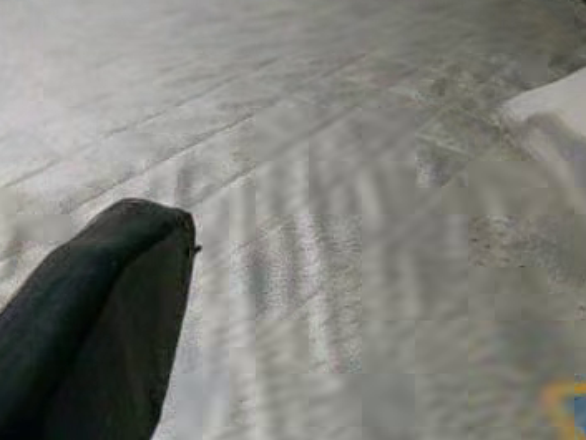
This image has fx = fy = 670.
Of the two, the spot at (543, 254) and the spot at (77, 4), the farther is the spot at (77, 4).
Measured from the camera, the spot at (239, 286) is 0.634 meters away.
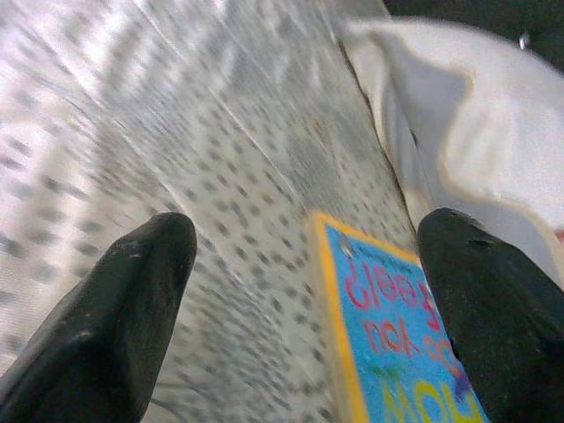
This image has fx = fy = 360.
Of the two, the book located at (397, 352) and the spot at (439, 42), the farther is the spot at (439, 42).
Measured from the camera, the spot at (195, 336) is 0.157 meters away.
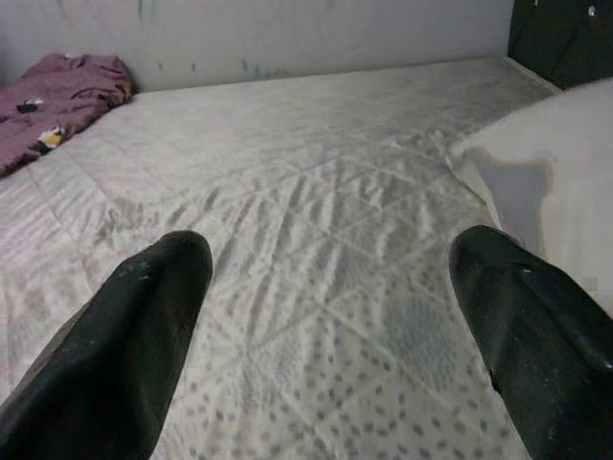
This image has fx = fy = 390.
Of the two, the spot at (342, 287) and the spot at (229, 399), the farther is the spot at (342, 287).
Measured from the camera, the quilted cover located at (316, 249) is 0.505 meters away.
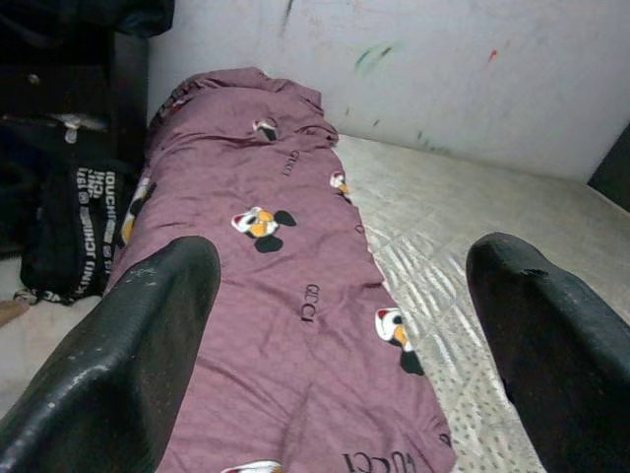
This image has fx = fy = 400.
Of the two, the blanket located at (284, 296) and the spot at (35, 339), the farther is the spot at (35, 339).
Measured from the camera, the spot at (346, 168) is 1.162 meters away.
